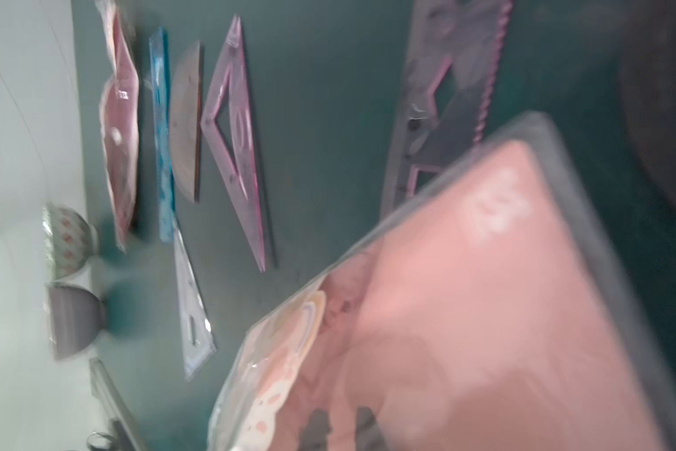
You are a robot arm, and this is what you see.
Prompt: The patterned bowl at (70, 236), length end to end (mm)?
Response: close to 107 mm

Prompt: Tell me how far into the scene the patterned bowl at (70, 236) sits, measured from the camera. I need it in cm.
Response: The patterned bowl at (70, 236) sits about 48.7 cm away.

